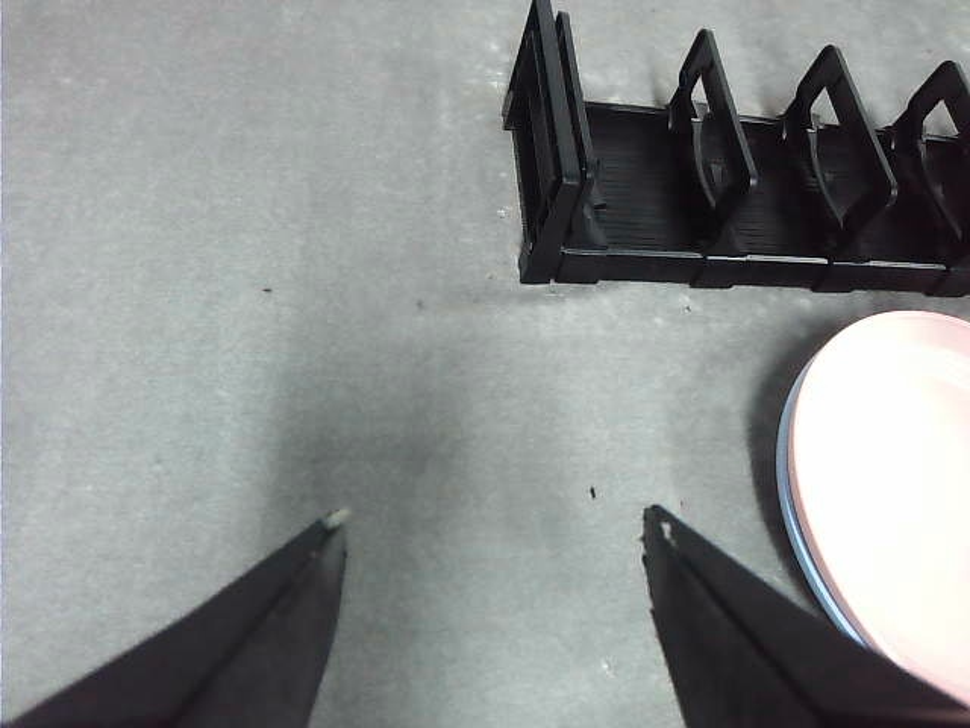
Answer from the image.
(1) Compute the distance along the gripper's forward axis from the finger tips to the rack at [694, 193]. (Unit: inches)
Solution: The rack at [694, 193]: 11.5 in.
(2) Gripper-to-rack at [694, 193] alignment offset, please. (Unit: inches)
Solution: 4.4 in right and 1.0 in up should do it.
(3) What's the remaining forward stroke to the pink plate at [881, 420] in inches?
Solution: 8.8 in or so.
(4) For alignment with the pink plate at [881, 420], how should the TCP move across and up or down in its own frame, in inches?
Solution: In the gripper frame, pointing the fingers straight at the pink plate at [881, 420] calls for a shift of 7.9 in right and 3.3 in down.
